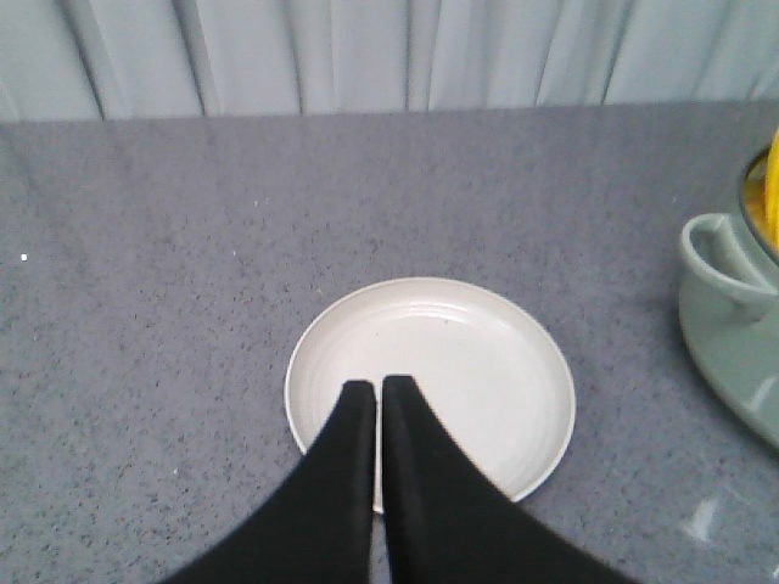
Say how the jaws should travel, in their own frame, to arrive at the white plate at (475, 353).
3.3in right / 6.2in down / 11.8in forward
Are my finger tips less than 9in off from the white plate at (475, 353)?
no
